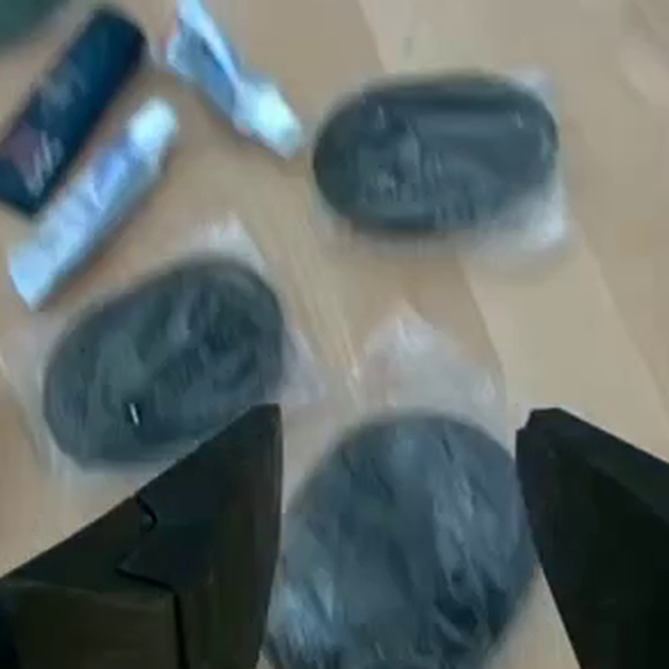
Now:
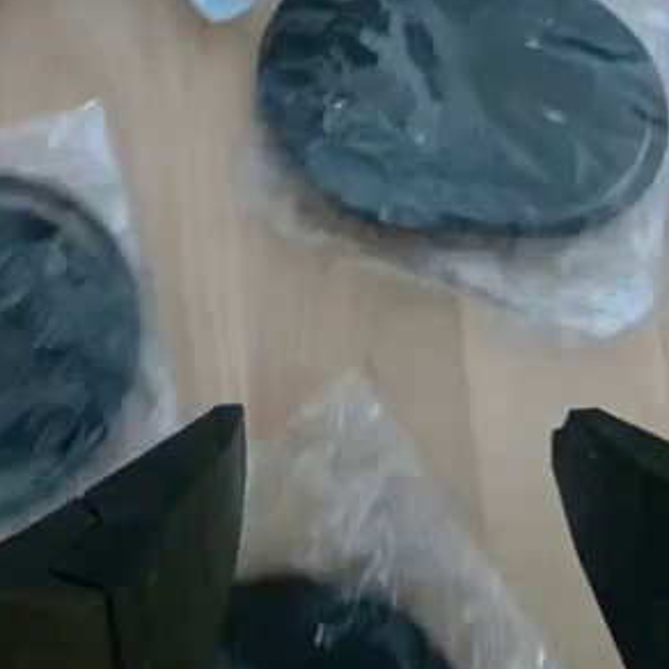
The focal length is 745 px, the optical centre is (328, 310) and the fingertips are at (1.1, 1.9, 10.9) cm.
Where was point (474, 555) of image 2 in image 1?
[499, 384]
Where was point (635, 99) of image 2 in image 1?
[535, 126]
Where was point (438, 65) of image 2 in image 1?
[416, 139]
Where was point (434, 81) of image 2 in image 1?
[415, 148]
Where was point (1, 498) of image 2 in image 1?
[222, 409]
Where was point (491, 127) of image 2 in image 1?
[455, 162]
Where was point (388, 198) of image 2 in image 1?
[403, 213]
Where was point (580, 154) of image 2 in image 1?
[509, 161]
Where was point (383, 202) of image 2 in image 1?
[401, 216]
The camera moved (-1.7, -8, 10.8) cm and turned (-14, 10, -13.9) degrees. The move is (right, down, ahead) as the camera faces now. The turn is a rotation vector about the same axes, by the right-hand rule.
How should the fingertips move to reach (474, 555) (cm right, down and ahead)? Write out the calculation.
Match in image 1: (499, 384)
Lens distortion: small
Without the rotation = (499, 384) rotated by (14, -10, 13.9) degrees = (366, 225)
Shift in y = 225 - 555 = -330 px
Pixels from centre = 225 - 310 = -85 px
Depth = (focal length · move down - pixels from centre · move ahead) / shift = (745 · (-8) - (-85) · 10.8) / (-330) = (-5960 - (-918)) / (-330) = -5042 / (-330) = 15.3 cm
Right of the camera = (x - centre x) · depth / focal length = (474 - 328) · 15.3 / 745 = 3.0 cm
Down from the camera = (y - centre y) · depth / focal length = (555 - 310) · 15.3 / 745 = 5.0 cm
From the fingertips = (right, down, depth) - fingertips = (3.0, 5.0, 15.3) - (1.1, 1.9, 10.9) = (1.9, 3.1, 4.4) cm
Is that point where the fingertips would close? no
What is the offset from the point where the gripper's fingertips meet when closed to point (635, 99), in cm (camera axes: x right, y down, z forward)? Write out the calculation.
Match in image 1: (535, 126)
Lens distortion: small
Without the rotation = (535, 126) rotated by (14, -10, 13.9) degrees = (475, -26)
Shift in x = 475 - 635 = -160 px
Pixels from centre = 475 - 328 = 147 px
Depth = (focal length · move right - pixels from centre · move ahead) / shift = (745 · (-1.7) - 147 · 10.8) / (-160) = (-1266.5 - 1587.6) / (-160) = -2854.1 / (-160) = 17.8 cm
Right of the camera = (x - centre x) · depth / focal length = (635 - 328) · 17.8 / 745 = 7.3 cm
Down from the camera = (y - centre y) · depth / focal length = (99 - 310) · 17.8 / 745 = -5.0 cm
From the fingertips = (right, down, depth) - fingertips = (7.3, -5.0, 17.8) - (1.1, 1.9, 10.9) = (6.2, -6.9, 6.9) cm
Is that point where the fingertips would close? no
